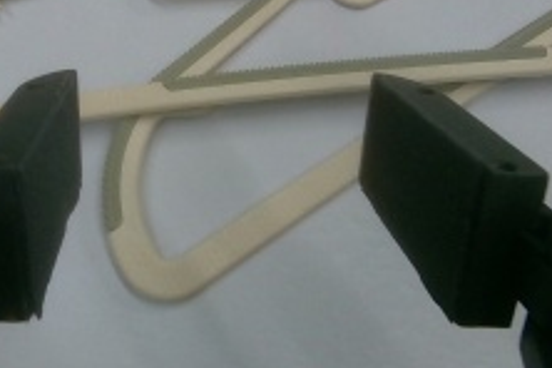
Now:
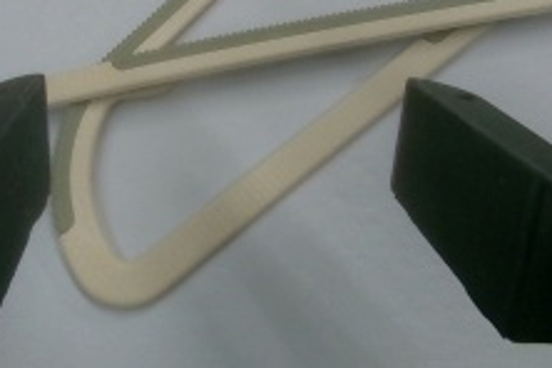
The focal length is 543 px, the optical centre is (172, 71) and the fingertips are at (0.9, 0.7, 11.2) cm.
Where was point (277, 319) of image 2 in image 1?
[295, 322]
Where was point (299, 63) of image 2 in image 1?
[325, 100]
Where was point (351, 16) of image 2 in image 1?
[374, 61]
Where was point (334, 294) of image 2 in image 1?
[345, 306]
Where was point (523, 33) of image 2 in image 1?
[526, 92]
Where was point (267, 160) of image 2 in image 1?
[292, 183]
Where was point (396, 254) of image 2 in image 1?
[401, 276]
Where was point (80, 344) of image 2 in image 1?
[122, 330]
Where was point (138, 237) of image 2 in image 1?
[177, 239]
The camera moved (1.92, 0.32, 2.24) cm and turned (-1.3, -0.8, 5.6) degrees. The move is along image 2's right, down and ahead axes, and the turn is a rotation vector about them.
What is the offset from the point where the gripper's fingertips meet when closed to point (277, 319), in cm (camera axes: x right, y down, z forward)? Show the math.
In image 1: (295, 322)
Lens distortion: small
Without the rotation = (295, 322) rotated by (1.3, 0.8, -5.6) degrees = (325, 295)
Parallax in x = 325 − 277 = 48 px
Pixels from centre = 325 − 172 = 153 px
Depth = (focal length × move right − pixels from centre × move ahead) / parallax = (543 × 1.92 − 153 × 2.24) / 48 = (1042.56 − 342.72) / 48 = 699.84 / 48 = 14.6 cm
Right of the camera = (x − centre x) × depth / focal length = (277 − 172) × 14.6 / 543 = 2.8 cm
Down from the camera = (y − centre y) × depth / focal length = (319 − 71) × 14.6 / 543 = 6.7 cm
From the fingertips = (right, down, depth) − fingertips = (2.8, 6.7, 14.6) − (0.9, 0.7, 11.2) = (1.9, 6.0, 3.4) cm
Between the fingers? no
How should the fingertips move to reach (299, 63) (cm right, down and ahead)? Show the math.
In image 1: (325, 100)
Lens distortion: small
Without the rotation = (325, 100) rotated by (1.3, 0.8, -5.6) degrees = (335, 72)
Parallax in x = 335 − 299 = 36 px
Pixels from centre = 335 − 172 = 163 px
Depth = (focal length × move right − pixels from centre × move ahead) / parallax = (543 × 1.92 − 163 × 2.24) / 36 = (1042.56 − 365.12) / 36 = 677.44 / 36 = 18.8 cm
Right of the camera = (x − centre x) × depth / focal length = (299 − 172) × 18.8 / 543 = 4.4 cm
Down from the camera = (y − centre y) × depth / focal length = (63 − 71) × 18.8 / 543 = -0.3 cm
From the fingertips = (right, down, depth) − fingertips = (4.4, -0.3, 18.8) − (0.9, 0.7, 11.2) = (3.5, -1.0, 7.6) cm
Between the fingers? no
